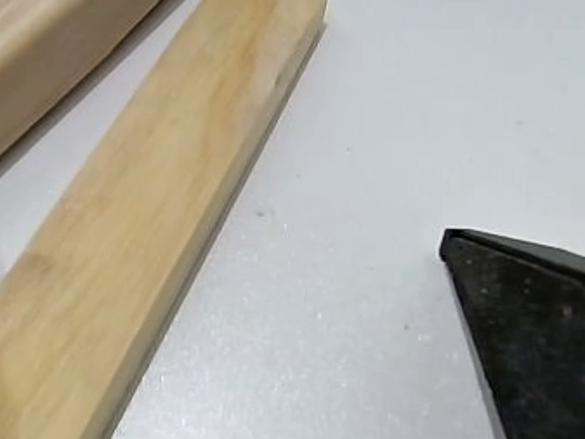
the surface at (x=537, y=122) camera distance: 13 centimetres
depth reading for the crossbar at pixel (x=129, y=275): 9 centimetres
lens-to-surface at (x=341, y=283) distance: 11 centimetres
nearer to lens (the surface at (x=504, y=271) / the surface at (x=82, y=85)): the surface at (x=504, y=271)
